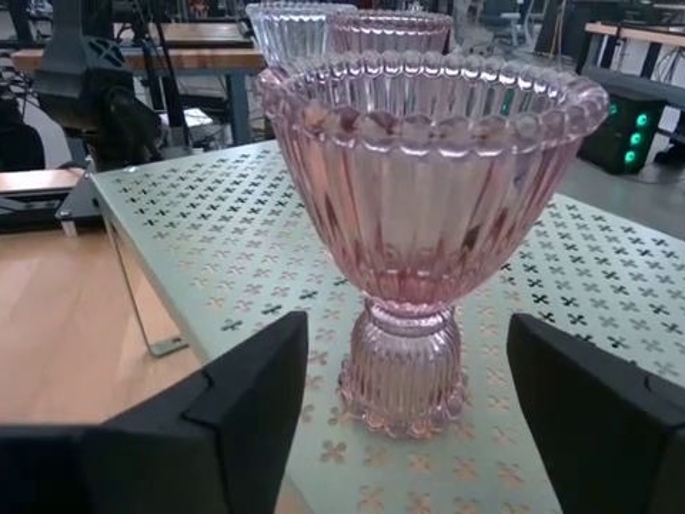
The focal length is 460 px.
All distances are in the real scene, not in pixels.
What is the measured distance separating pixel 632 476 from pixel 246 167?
0.883ft

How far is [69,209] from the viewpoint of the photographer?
1.628 feet

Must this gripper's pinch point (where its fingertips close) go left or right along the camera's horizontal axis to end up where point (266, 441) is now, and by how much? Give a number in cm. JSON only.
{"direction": "left", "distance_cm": 3.0}

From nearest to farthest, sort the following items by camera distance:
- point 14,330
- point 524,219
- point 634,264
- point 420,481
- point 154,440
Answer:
point 154,440 < point 524,219 < point 420,481 < point 634,264 < point 14,330

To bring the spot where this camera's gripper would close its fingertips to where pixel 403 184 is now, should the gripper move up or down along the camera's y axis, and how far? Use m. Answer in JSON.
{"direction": "up", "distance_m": 0.030}

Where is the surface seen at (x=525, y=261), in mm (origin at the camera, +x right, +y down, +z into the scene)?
(82, 2, 201)

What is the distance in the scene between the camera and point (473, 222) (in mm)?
83

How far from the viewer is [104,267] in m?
0.446

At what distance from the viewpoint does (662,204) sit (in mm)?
2526

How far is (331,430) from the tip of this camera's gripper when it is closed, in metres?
0.039

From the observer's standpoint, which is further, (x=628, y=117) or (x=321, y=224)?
(x=628, y=117)

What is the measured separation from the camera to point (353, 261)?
98 mm

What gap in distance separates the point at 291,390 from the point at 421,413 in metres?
0.045

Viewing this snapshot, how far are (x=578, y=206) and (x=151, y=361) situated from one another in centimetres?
30.1

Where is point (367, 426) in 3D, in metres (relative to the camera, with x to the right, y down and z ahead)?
(0.007, 0.046, 0.125)

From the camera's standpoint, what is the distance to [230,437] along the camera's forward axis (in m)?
0.063

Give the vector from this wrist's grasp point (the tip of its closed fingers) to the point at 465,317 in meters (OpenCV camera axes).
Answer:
(0.028, 0.004, 0.058)

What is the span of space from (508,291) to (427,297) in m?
0.094

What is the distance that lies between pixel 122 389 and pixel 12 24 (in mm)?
1889

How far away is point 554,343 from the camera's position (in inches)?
3.30

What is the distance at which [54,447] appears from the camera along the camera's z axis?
3.5cm

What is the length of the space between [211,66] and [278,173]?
1.477m

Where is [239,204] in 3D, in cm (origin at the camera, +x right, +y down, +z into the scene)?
(-5.4, -2.8, 25.0)

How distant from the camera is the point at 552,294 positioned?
17.9 cm

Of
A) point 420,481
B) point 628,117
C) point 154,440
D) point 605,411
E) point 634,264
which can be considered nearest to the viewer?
point 154,440

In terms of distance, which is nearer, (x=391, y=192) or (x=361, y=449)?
(x=391, y=192)

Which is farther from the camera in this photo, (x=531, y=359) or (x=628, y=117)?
(x=628, y=117)
